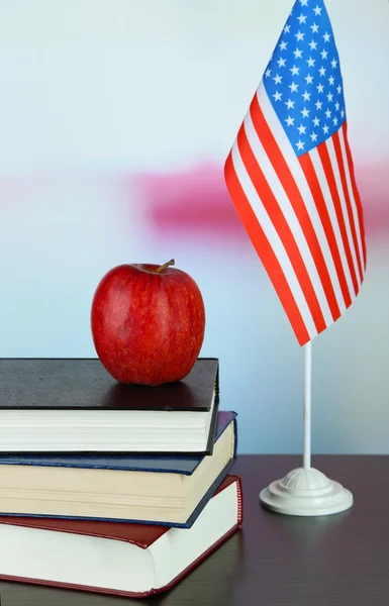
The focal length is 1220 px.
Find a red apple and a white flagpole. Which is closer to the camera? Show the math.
Red apple: pixel (148, 323), depth: about 79.5 cm
White flagpole: pixel (306, 477), depth: about 88.0 cm
Depths: 79.5 < 88.0
Closer to the camera: red apple
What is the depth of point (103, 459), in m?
0.756
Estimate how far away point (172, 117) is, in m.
1.063
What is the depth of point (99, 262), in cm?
107.6
